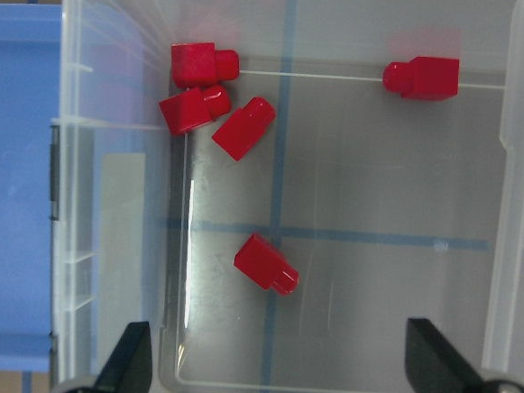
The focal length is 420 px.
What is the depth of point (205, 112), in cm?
35.8
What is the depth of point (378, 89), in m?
0.39
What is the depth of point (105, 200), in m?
0.27
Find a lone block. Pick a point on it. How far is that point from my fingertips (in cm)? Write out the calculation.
Where the fingertips would meet: at (275, 328), depth ≈ 16.0 cm
Lone block: at (266, 263), depth ≈ 37.0 cm
Ahead = object depth - fingertip depth = 37.0 - 16.0 = 21.0 cm
Right of the fingertips ≈ 0.8 cm
Down from the fingertips ≈ 1.8 cm
Straight-line distance = √(ahead² + right² + down²) = √(21.0² + 0.8² + 1.8²) = 21.1 cm
